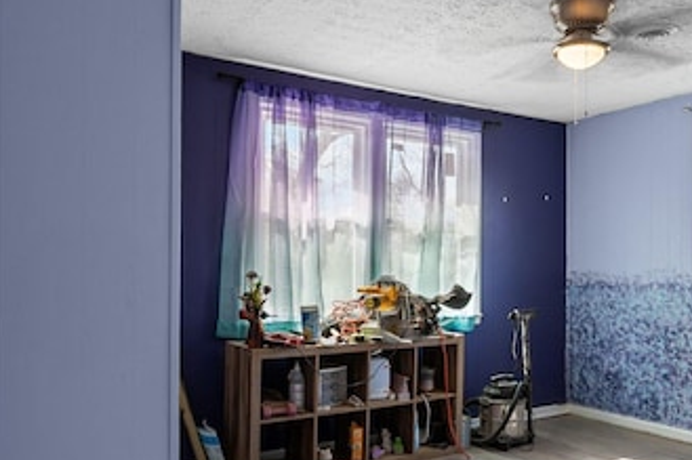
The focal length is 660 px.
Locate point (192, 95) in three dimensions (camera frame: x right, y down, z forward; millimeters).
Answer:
(-849, -744, 3970)

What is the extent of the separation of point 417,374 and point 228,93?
2058 millimetres

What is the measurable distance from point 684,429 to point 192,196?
3.54 meters

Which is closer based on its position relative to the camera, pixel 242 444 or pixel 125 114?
pixel 125 114

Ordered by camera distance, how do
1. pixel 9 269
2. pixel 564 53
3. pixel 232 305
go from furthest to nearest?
pixel 232 305
pixel 564 53
pixel 9 269

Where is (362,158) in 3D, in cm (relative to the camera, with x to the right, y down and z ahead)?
(12, -45, 440)

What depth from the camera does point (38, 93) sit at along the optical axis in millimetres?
1168

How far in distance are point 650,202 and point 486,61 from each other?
5.74ft

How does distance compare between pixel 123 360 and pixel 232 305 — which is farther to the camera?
pixel 232 305

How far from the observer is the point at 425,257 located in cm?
458

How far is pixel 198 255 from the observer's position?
394 cm

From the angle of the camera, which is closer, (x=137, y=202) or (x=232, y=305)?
(x=137, y=202)

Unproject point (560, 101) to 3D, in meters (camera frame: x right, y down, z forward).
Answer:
(1.53, -0.90, 4.70)

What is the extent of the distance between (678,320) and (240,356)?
9.69 feet

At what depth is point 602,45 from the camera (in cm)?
305

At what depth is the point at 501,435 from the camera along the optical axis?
4.29m

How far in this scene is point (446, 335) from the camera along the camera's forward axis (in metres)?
4.29

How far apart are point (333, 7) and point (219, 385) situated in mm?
2189

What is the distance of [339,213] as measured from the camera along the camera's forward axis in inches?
169

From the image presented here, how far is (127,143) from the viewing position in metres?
1.24

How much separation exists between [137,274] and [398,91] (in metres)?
3.57

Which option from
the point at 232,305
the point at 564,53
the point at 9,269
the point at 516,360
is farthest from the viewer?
the point at 516,360

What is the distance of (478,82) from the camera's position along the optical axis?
4.29 metres
